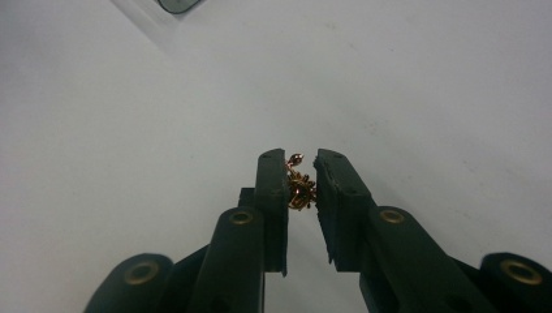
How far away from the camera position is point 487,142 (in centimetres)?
14.9

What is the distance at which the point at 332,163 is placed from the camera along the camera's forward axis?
0.092m

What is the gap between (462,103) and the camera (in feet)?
0.520

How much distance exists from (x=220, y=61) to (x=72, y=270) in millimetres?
150

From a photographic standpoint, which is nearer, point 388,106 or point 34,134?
point 388,106

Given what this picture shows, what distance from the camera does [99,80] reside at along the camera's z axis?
19.9 centimetres

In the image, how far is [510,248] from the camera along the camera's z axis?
0.130 metres

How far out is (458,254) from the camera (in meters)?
0.132

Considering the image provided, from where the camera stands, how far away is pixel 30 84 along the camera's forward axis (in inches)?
8.08

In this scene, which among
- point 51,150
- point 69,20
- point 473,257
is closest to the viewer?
point 473,257

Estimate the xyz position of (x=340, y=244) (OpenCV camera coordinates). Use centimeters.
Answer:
(1.8, 2.4, 7.8)

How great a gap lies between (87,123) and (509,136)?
251 millimetres

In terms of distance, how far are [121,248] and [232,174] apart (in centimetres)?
7.2

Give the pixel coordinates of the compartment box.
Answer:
[175,4]

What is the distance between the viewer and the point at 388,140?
15.7cm

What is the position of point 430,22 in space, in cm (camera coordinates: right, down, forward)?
(10.0, -8.6, 18.1)

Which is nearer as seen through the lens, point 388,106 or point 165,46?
point 388,106

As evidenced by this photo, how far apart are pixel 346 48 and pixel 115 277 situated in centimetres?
17.5
